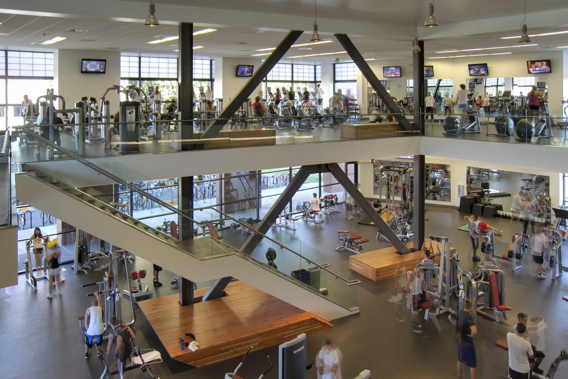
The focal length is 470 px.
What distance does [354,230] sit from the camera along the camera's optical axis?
1709cm

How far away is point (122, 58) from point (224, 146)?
1116cm

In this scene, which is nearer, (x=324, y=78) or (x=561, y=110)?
(x=561, y=110)

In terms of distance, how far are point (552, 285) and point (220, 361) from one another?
27.8 feet

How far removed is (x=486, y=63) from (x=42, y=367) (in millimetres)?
20691

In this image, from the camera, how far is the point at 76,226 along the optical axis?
23.1 ft

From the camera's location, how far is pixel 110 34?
39.0ft

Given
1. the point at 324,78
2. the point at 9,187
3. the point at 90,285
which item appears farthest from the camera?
the point at 324,78

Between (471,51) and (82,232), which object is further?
(471,51)

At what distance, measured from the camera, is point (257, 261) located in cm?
930

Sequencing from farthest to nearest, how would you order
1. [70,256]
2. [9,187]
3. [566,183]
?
1. [566,183]
2. [70,256]
3. [9,187]

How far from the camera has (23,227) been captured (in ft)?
47.3

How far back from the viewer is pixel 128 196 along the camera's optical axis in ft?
26.4

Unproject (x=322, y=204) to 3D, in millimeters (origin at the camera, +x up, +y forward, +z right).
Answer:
(-654, 20578, 1687)

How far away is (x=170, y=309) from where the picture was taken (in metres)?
10.2

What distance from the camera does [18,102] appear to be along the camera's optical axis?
53.2 ft

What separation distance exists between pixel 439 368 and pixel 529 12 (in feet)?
24.8

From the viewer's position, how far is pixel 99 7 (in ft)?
26.6

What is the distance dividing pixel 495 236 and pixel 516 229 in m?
1.47

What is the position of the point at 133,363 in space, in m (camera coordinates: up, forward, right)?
(-2.88, 7.84, -2.51)

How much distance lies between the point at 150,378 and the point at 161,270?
18.9ft

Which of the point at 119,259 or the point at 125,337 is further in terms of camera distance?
the point at 119,259

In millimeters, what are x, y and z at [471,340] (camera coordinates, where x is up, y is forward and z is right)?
(-2442, 7625, 3029)
